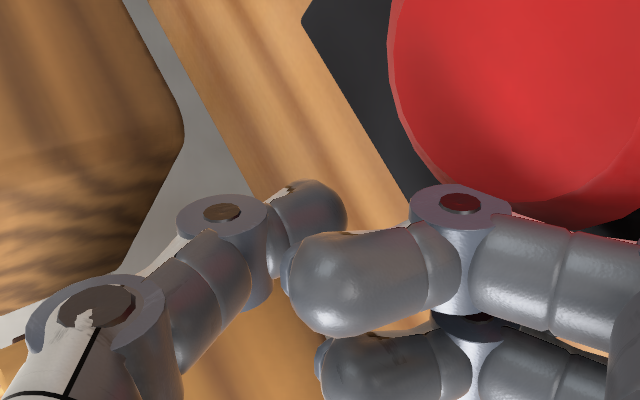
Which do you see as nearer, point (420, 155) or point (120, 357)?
point (120, 357)

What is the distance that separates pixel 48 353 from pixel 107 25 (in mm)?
273

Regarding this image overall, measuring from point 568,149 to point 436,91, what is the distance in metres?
0.02

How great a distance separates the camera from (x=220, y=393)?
0.758 feet

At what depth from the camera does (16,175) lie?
0.26 metres

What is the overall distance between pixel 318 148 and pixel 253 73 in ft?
0.17

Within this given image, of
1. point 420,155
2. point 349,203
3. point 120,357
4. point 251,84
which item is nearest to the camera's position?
point 120,357

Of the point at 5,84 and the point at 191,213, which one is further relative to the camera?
the point at 5,84

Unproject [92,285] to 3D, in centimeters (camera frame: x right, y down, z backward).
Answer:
(-3.7, 1.4, -8.8)

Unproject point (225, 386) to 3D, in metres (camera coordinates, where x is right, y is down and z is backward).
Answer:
(-0.040, 0.079, -0.233)

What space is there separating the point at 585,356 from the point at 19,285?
15.59 inches

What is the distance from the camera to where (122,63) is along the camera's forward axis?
0.30m

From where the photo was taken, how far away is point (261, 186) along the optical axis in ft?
0.92

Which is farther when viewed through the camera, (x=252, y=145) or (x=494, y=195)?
(x=252, y=145)

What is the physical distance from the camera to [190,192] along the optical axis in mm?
1216

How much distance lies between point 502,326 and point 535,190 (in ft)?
0.09

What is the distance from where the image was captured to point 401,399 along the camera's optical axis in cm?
9.1

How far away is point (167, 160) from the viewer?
0.32 metres

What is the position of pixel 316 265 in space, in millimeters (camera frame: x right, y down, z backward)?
(-1, 9, -78)

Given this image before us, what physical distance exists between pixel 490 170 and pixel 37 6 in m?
0.28

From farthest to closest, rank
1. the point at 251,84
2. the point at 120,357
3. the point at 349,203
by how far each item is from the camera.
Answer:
1. the point at 251,84
2. the point at 349,203
3. the point at 120,357

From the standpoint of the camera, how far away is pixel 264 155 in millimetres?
269

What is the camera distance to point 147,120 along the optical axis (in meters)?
0.29
